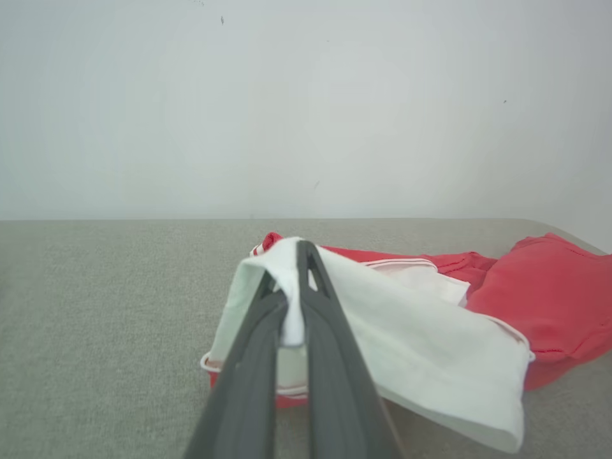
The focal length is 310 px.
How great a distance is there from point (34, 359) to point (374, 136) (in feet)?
2.026

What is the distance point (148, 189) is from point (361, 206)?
437mm

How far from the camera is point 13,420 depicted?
155 millimetres

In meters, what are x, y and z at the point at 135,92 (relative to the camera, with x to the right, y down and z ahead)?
(-0.270, -0.218, 0.482)

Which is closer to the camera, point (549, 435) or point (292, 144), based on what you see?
point (549, 435)

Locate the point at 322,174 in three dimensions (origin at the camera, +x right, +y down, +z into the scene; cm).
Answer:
(3.6, -11.1, 64.3)

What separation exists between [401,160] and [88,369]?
64.8 cm

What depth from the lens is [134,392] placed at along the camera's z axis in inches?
7.17

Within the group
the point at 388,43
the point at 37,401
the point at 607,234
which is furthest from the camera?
the point at 607,234

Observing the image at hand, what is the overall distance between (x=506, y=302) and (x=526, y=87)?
0.628 metres

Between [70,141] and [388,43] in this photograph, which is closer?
[70,141]

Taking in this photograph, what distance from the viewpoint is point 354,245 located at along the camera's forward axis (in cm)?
41.6

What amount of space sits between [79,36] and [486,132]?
78.2 cm

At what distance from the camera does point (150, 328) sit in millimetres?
226

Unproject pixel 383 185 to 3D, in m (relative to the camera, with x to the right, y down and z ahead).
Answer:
(0.171, -0.096, 0.694)

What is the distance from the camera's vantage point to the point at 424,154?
27.13 inches

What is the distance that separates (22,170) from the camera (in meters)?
0.465

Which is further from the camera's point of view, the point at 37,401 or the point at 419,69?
the point at 419,69

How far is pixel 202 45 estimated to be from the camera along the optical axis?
48.8 centimetres

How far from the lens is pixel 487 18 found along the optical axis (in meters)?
0.598

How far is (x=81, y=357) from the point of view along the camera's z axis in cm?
19.6

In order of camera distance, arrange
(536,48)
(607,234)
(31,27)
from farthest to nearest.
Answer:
(607,234), (536,48), (31,27)

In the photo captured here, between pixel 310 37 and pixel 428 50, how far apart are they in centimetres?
23.1
